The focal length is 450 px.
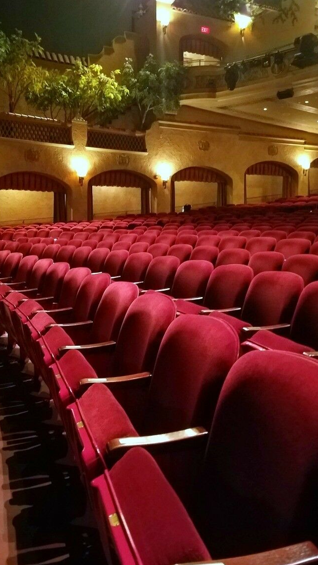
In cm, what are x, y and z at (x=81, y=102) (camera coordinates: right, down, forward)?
(-136, -315, 788)

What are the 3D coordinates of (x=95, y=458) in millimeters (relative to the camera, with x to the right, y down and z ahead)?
(-111, 306, 791)

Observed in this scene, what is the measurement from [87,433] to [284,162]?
35.3ft

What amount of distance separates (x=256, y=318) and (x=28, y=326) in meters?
0.85

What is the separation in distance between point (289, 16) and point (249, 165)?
3885mm

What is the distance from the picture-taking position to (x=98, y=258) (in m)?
2.84

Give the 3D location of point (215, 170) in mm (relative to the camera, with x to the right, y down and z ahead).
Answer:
(1222, -2416, 9781)

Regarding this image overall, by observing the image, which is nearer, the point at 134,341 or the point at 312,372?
the point at 312,372

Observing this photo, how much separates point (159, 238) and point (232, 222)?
4.63 ft

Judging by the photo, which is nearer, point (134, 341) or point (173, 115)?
point (134, 341)

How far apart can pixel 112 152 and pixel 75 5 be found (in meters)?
4.35

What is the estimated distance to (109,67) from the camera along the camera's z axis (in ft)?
31.9

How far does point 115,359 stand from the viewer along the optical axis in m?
1.32

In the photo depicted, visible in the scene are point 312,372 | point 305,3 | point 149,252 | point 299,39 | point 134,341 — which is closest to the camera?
point 312,372

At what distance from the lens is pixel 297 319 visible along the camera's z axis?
1465 mm

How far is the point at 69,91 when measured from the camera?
7622 millimetres

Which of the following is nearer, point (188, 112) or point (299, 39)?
point (299, 39)

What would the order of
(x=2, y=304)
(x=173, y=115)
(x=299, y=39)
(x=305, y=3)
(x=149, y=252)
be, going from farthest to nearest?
(x=305, y=3) > (x=173, y=115) > (x=299, y=39) > (x=149, y=252) > (x=2, y=304)

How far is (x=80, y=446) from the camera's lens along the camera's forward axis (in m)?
0.88

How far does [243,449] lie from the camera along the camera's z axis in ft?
2.21

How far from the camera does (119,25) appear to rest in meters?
10.3

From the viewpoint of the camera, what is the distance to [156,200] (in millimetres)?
8935

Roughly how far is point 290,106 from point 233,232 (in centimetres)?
698
